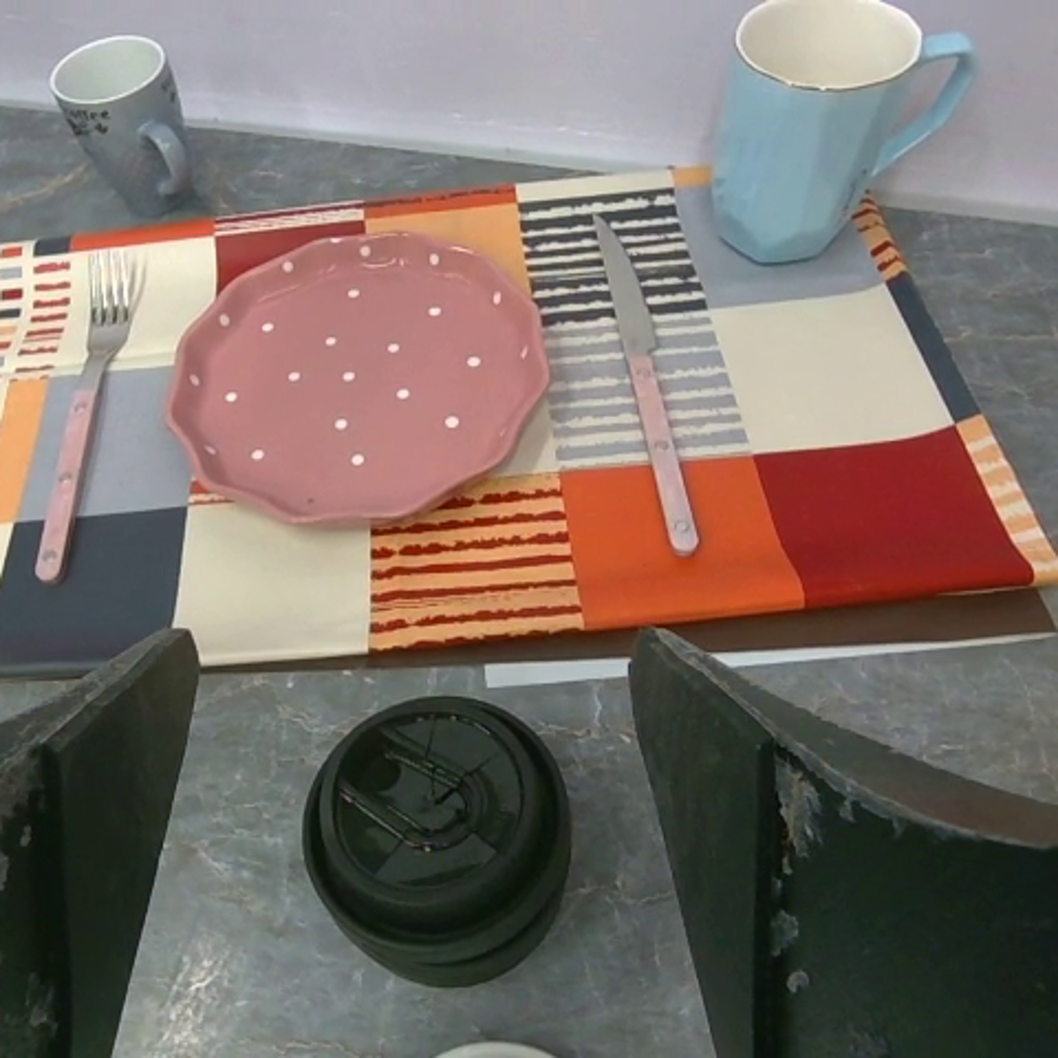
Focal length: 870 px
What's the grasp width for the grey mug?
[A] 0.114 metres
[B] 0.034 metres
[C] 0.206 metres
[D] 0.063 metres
D
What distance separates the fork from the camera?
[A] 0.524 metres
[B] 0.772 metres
A
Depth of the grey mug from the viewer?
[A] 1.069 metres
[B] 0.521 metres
B
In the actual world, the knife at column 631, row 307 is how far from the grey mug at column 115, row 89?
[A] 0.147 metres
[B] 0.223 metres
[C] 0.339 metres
C
